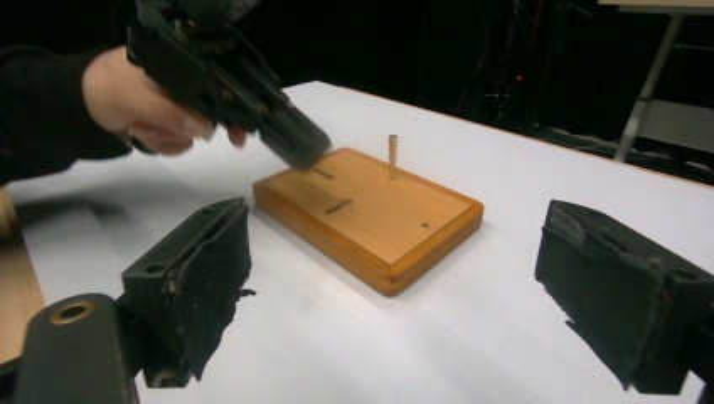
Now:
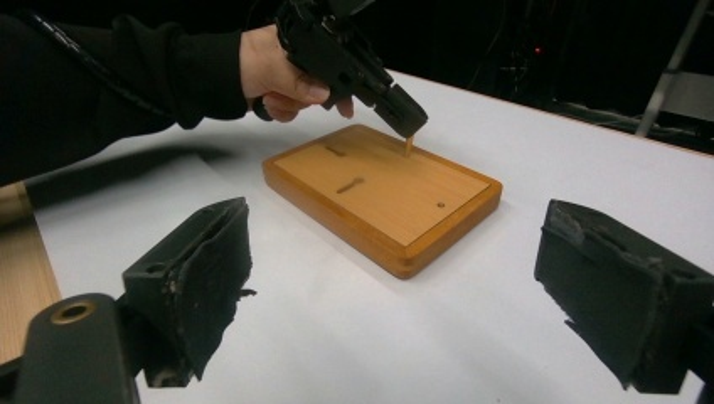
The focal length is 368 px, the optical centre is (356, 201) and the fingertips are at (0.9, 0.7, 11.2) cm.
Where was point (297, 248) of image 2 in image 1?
[286, 267]
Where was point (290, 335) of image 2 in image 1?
[278, 352]
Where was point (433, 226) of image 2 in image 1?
[418, 245]
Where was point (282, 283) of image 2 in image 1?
[270, 301]
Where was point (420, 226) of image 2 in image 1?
[406, 245]
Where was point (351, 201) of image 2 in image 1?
[338, 221]
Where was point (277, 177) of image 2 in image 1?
[267, 199]
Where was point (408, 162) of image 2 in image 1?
[393, 184]
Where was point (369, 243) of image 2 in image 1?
[356, 261]
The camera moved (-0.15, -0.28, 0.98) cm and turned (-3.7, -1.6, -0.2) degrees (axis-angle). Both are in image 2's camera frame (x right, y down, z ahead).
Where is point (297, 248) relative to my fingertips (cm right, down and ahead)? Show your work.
Same point in image 1: (286, 267)
Lens distortion: small
With the camera's turn undone = (286, 267) rotated by (3.7, 1.6, 0.2) degrees = (297, 242)
Parallax in y = 242 - 248 = -6 px, too small to triangulate
Depth ≈ 26.6 cm
Right of the camera = (x - centre x) · depth / focal length = (297 - 356) · 26.6 / 368 = -4.3 cm
Down from the camera = (y - centre y) · depth / focal length = (248 - 201) · 26.6 / 368 = 3.4 cm
From the fingertips = (right, down, depth) - fingertips = (-4.3, 3.4, 26.6) - (0.9, 0.7, 11.2) = (-5.2, 2.7, 15.4) cm
Between the fingers? no
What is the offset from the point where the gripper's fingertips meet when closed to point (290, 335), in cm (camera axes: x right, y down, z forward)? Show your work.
Same point in image 1: (278, 352)
Lens distortion: small
With the camera's turn undone = (278, 352) rotated by (3.7, 1.6, 0.2) degrees = (290, 324)
Parallax in y = 324 - 335 = -11 px
Pixels from centre = 324 - 201 = 123 px
Depth = (focal length · move down - pixels from centre · move ahead) / parallax = (368 · (-0.28) - 123 · 0.98) / (-11) = (-103.04 - 120.54) / (-11) = -223.58 / (-11) = 20.3 cm
Right of the camera = (x - centre x) · depth / focal length = (290 - 356) · 20.3 / 368 = -3.6 cm
Down from the camera = (y - centre y) · depth / focal length = (335 - 201) · 20.3 / 368 = 7.4 cm
From the fingertips = (right, down, depth) - fingertips = (-3.6, 7.4, 20.3) - (0.9, 0.7, 11.2) = (-4.5, 6.7, 9.1) cm
Between the fingers? no
